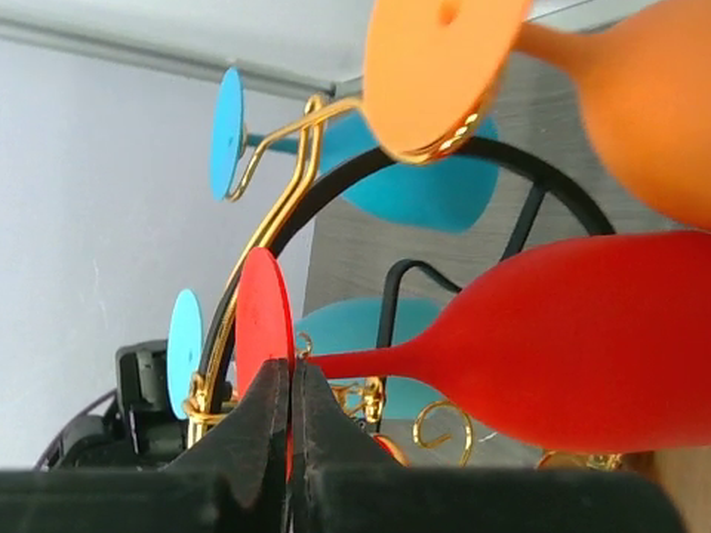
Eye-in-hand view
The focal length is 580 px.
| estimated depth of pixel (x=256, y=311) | 6.6 inches |
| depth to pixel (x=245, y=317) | 7.1 inches |
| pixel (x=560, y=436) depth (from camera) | 6.1 inches |
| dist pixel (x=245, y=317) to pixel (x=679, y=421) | 4.9 inches |
